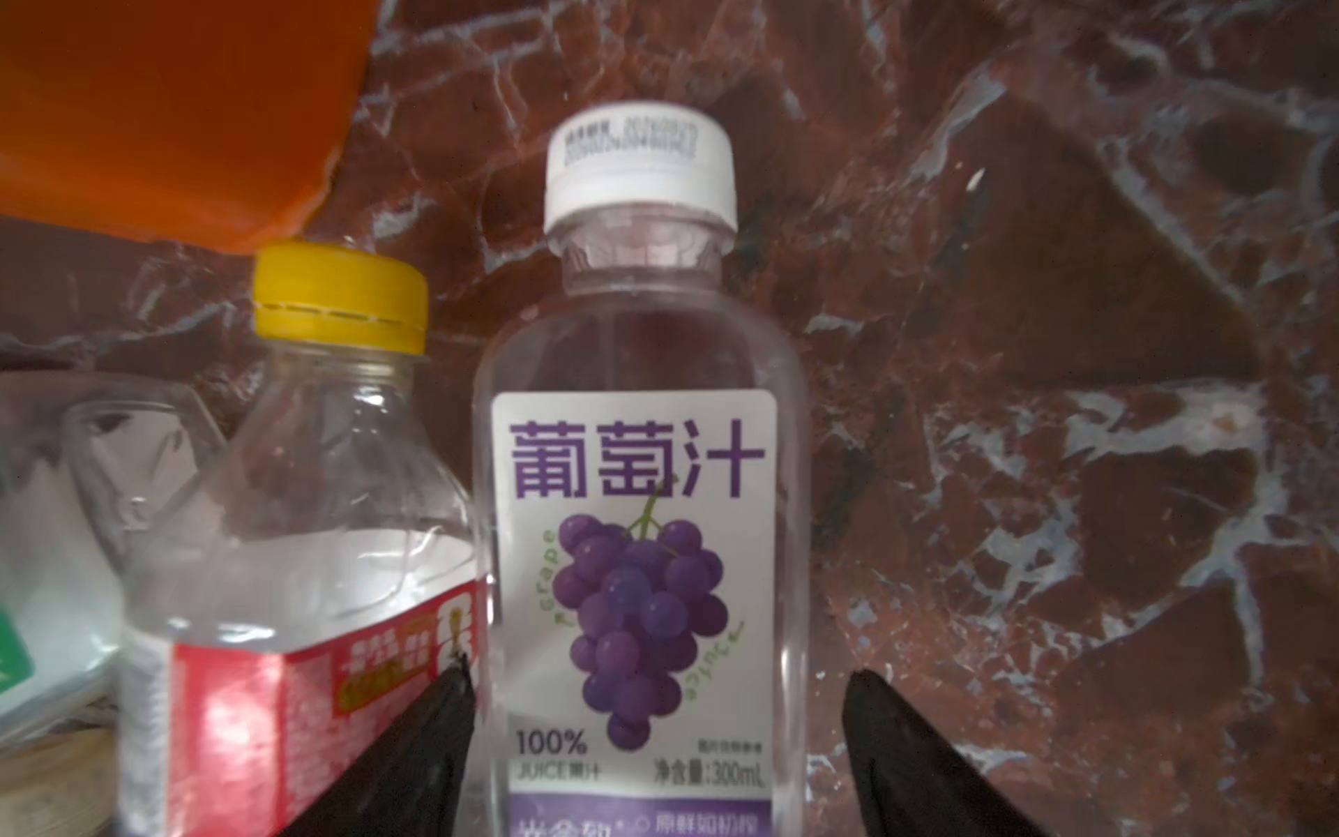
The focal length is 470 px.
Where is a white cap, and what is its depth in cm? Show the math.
Location: (630, 152)
Endpoints: (546, 168), (732, 165)
Size in the image = sqrt((732 - 546)^2 + (168 - 165)^2) = 186 px
Real size ≈ 3.6 cm
Depth = focal length * real size / size in the image = 470 * 3.6 / 186 = 9.1 cm
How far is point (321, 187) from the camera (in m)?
0.12
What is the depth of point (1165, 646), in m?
0.13
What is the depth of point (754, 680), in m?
0.09
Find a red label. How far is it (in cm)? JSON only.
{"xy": [276, 719], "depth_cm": 7.3}
